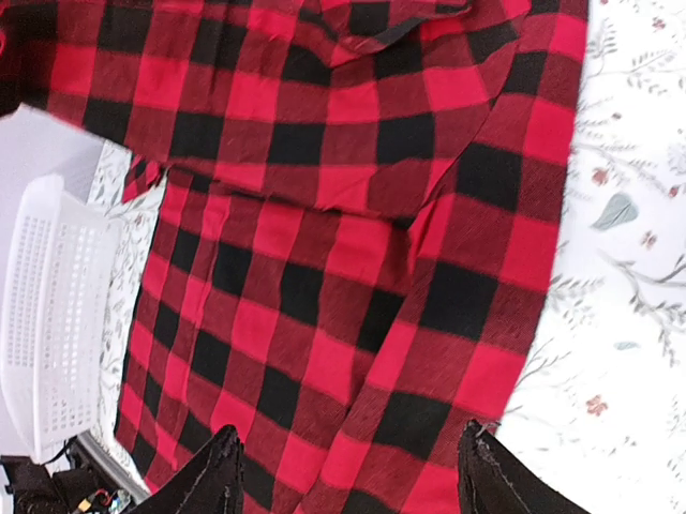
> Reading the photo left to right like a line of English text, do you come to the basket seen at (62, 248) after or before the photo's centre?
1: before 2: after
1
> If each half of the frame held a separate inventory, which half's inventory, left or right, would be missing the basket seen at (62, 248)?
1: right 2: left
1
